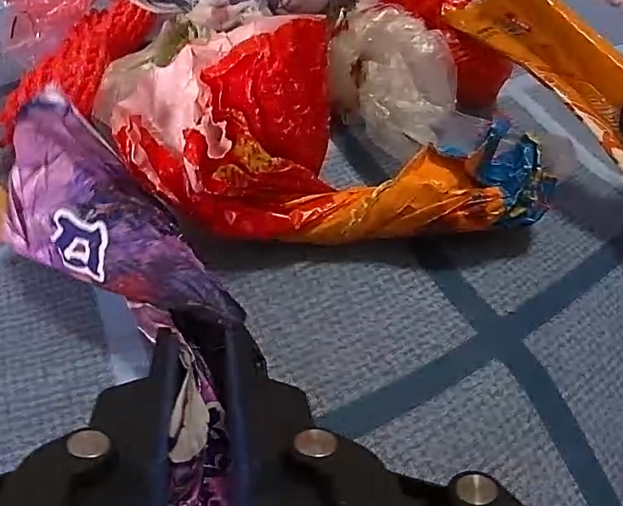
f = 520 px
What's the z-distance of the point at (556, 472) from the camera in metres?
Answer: Around 0.124 meters
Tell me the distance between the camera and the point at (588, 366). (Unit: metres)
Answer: Around 0.146 meters
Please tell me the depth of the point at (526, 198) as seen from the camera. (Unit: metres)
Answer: Around 0.168 meters
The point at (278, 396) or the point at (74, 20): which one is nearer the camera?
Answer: The point at (278, 396)
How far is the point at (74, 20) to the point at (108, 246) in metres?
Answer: Around 0.148 meters
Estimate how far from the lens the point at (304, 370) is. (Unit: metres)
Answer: Around 0.144 meters
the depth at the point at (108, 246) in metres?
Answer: Around 0.129 meters
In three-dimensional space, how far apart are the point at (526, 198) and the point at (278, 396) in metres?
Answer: Around 0.117 meters
